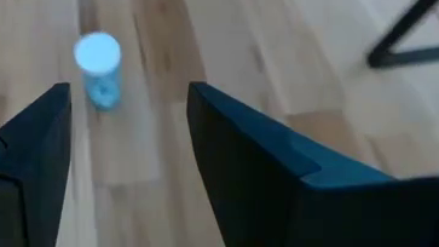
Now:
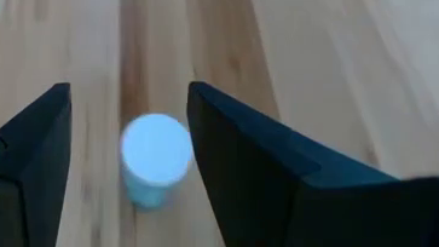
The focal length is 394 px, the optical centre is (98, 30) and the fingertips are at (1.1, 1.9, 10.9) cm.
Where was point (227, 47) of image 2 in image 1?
out of view
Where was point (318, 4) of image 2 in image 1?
out of view
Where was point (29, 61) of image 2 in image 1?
[13, 29]
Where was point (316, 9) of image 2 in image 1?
out of view
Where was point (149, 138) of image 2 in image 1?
[95, 46]
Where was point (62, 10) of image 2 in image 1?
out of view
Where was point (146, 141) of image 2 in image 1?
[93, 49]
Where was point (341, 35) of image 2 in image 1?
out of view
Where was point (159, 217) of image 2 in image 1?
[115, 115]
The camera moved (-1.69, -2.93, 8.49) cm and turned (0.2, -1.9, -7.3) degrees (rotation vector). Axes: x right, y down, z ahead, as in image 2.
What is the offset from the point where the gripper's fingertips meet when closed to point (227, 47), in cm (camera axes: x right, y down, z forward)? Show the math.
In image 1: out of view, so can't triangulate
Estimated depth ≈ 24.2 cm
Right of the camera = (x - centre x) · depth / focal length = (227 - 98) · 24.2 / 394 = 7.9 cm
Down from the camera = (y - centre y) · depth / focal length = (47 - 30) · 24.2 / 394 = 1.0 cm
From the fingertips = (right, down, depth) - fingertips = (7.9, 1.0, 24.2) - (1.1, 1.9, 10.9) = (6.8, -0.9, 13.3) cm
Is that point where the fingertips would close? no
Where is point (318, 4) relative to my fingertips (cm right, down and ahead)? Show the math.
In image 1: out of view, so can't triangulate
Estimated depth ≈ 25.8 cm
Right of the camera = (x - centre x) · depth / focal length = (318 - 98) · 25.8 / 394 = 14.4 cm
Down from the camera = (y - centre y) · depth / focal length = (4 - 30) · 25.8 / 394 = -1.7 cm
From the fingertips = (right, down, depth) - fingertips = (14.4, -1.7, 25.8) - (1.1, 1.9, 10.9) = (13.3, -3.6, 14.9) cm
Is that point where the fingertips would close? no
